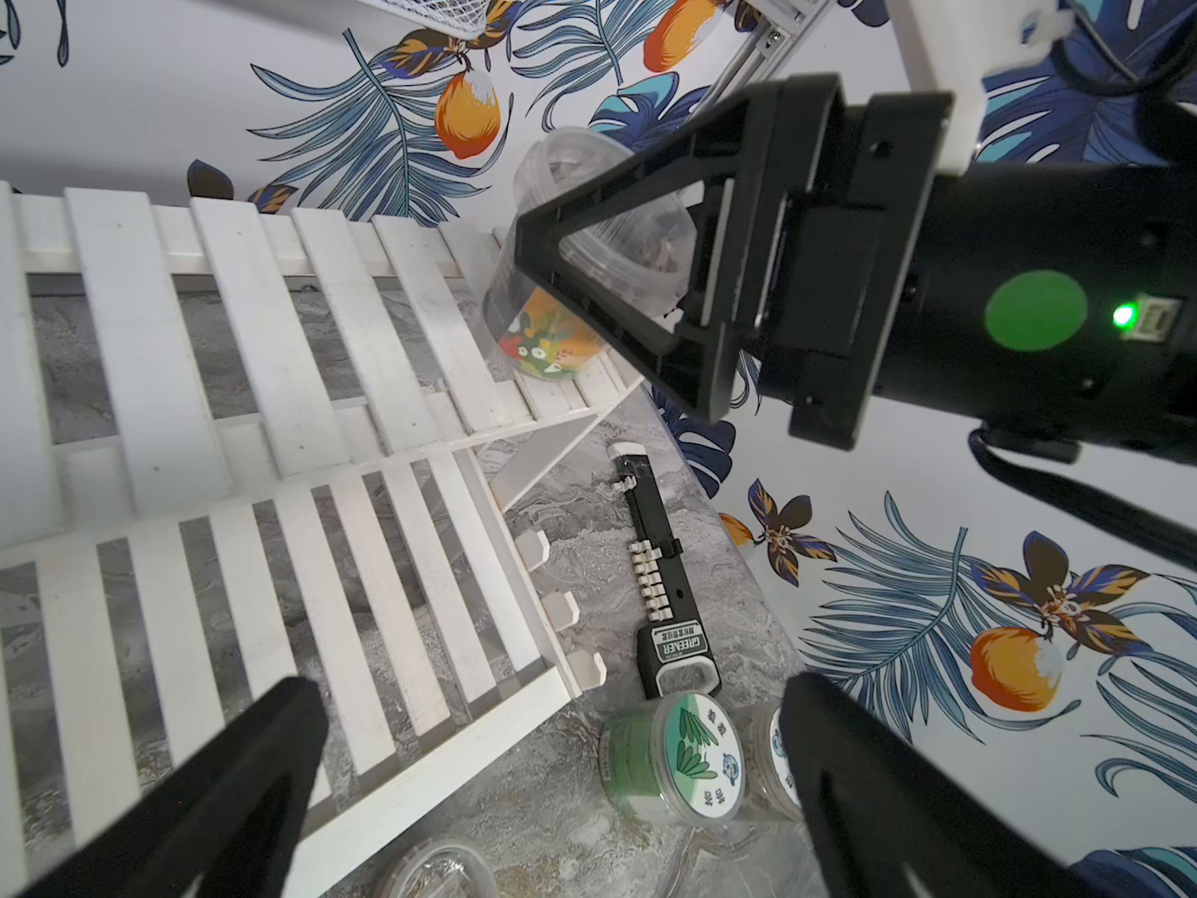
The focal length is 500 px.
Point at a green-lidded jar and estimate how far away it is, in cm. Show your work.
Position in the image: (672, 762)
Endpoints: (599, 759), (741, 759)
Size in pixels = 741 - 599 = 142 px
Physical size ≈ 11.4 cm
Depth = focal length · physical size / size in pixels = 500 · 11.4 / 142 = 40.1 cm
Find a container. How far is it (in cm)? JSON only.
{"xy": [771, 796], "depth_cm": 41.9}
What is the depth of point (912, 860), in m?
0.065
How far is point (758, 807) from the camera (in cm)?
43.3
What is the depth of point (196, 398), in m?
0.134
